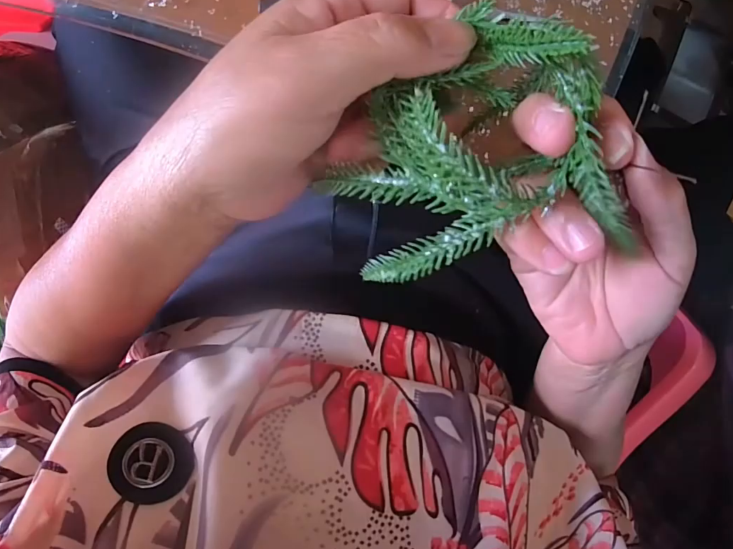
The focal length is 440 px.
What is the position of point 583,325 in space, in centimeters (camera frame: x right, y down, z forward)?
(9.5, 2.1, 17.2)

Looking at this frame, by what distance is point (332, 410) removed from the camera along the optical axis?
197 millimetres

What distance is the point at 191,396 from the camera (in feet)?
0.592

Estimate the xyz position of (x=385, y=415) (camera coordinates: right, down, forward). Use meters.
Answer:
(0.010, 0.067, 0.203)

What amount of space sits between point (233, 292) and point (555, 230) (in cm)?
22.6

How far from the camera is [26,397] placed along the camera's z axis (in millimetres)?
173

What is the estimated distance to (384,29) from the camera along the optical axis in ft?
0.358

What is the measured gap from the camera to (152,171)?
0.438 ft

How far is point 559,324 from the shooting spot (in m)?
0.177

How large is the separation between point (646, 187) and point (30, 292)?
28.6 cm

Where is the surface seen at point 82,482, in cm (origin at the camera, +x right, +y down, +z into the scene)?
(-11.5, 8.9, 13.9)

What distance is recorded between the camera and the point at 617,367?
189 mm

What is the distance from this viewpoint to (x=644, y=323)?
0.151 metres

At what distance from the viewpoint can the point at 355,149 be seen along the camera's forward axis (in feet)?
0.483

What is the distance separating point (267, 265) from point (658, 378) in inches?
19.10
